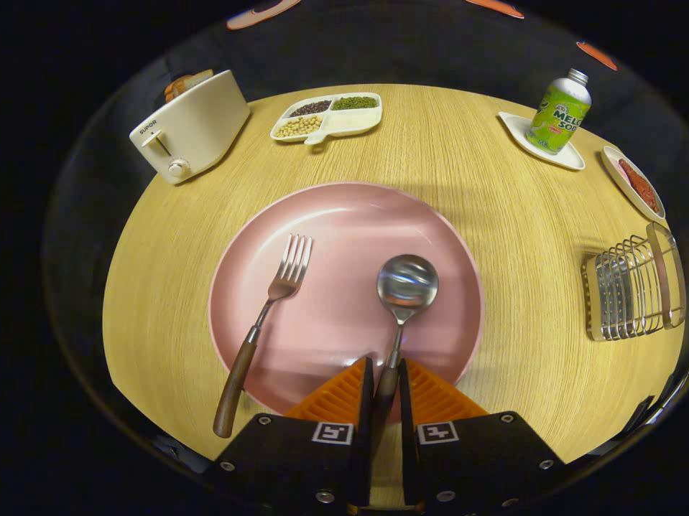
Measured point to point, the point at (365,172) and the pink plate at (353,216) are 7.6 cm apart.
Measured point to point, the point at (532,171) and the worktop at (510,216) are 10.7 cm apart.
Measured point to point, the point at (330,326) and the point at (320,268) are 5.5 cm apart.
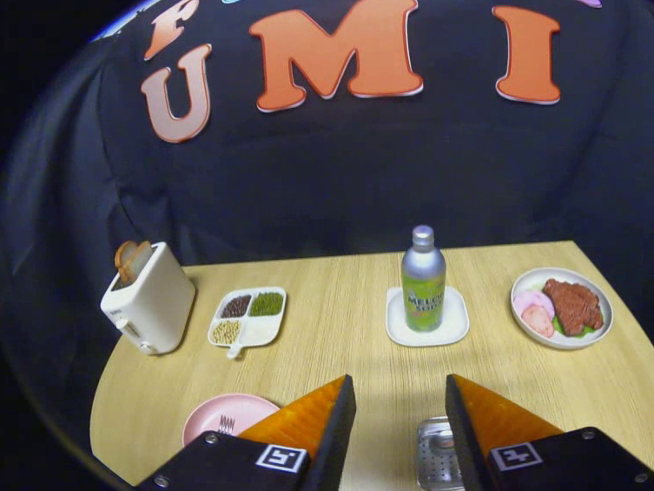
Measured point to point, the point at (378,458) and the white square coaster at (456,326) are 27.3 cm apart.
Measured point to point, the green bottle at (423,281) and the pink plate at (230,408) are 36.7 cm apart.
Measured point to point, the point at (399,140) and the metal cutlery holder at (435,454) are 63.0 cm apart.
